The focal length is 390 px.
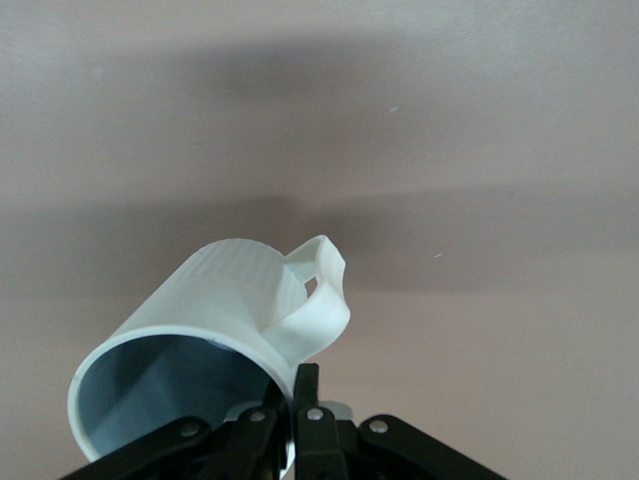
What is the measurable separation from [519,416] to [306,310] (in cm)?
31.4

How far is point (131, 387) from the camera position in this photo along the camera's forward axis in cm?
16.6

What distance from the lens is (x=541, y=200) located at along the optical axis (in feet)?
0.850

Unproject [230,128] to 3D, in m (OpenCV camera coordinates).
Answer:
(-0.062, -0.076, 0.261)

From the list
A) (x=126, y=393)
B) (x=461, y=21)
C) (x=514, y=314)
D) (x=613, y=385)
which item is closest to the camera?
(x=126, y=393)

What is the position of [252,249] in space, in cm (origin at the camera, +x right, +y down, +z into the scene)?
(-3.6, 0.4, 19.8)

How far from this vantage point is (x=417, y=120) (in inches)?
9.64

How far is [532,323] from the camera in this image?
0.305 meters

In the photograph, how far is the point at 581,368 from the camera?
1.047 ft

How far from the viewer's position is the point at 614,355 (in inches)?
12.20

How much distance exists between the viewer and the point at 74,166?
287 millimetres

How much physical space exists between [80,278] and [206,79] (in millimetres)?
213

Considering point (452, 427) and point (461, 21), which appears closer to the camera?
point (461, 21)

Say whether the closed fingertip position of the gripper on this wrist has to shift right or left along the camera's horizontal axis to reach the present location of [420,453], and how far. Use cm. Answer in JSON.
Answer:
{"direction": "right", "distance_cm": 3.6}

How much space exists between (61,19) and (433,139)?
0.247m

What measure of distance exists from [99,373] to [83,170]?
0.199 meters

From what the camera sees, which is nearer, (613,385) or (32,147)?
(32,147)

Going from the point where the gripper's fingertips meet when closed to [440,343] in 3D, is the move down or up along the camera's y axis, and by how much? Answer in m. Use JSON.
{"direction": "down", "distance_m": 0.026}

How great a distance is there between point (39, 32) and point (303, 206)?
0.203 m

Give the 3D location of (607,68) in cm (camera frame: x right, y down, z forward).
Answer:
(16.4, -9.9, 22.0)

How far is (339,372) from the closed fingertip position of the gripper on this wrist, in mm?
199

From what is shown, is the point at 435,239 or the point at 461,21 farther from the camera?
the point at 435,239

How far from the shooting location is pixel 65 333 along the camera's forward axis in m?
0.369

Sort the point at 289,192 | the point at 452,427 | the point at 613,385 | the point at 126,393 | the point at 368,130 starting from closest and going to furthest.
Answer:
the point at 126,393
the point at 368,130
the point at 289,192
the point at 613,385
the point at 452,427

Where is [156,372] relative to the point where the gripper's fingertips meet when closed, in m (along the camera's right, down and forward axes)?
(-0.069, 0.003, 0.020)

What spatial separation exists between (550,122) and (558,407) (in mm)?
255

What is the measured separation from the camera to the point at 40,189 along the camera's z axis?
0.299m
